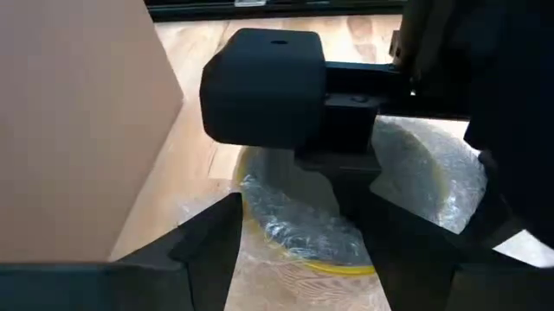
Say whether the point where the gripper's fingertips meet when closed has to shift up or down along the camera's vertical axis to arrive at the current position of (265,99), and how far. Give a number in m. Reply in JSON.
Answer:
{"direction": "up", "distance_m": 0.035}

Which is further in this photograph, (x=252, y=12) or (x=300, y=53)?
(x=252, y=12)

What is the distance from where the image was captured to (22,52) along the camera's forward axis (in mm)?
138

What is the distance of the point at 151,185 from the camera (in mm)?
238

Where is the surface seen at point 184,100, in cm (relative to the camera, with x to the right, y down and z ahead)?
(-10.4, -6.4, 30.7)

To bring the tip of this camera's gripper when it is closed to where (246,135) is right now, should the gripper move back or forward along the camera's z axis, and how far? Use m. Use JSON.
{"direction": "back", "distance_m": 0.026}

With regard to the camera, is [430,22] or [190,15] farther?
[190,15]

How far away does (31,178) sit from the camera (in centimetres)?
14.4

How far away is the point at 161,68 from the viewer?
0.267 metres

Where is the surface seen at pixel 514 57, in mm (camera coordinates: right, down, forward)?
(55, -24, 64)

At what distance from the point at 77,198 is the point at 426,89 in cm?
20.1

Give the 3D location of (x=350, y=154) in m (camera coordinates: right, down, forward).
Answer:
(0.024, -0.002, 0.096)

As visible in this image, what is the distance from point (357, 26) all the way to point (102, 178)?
0.352 m

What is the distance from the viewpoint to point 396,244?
3.13 inches

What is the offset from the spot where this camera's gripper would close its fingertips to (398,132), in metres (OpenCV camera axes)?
(0.052, -0.033, 0.035)

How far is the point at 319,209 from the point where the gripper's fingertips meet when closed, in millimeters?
9

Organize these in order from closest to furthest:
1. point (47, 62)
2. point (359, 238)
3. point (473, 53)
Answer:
1. point (473, 53)
2. point (359, 238)
3. point (47, 62)

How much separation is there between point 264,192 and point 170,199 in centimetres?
13.7

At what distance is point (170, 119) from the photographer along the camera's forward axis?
0.282 m

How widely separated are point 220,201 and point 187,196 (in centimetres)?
14.2

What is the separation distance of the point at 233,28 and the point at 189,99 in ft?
0.507

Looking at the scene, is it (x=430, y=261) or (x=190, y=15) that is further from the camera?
(x=190, y=15)

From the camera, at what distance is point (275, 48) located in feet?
0.281

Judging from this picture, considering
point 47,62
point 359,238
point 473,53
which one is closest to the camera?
point 473,53

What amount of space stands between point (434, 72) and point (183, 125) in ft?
0.801

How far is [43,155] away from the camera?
15.0 cm

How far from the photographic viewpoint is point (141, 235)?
208mm
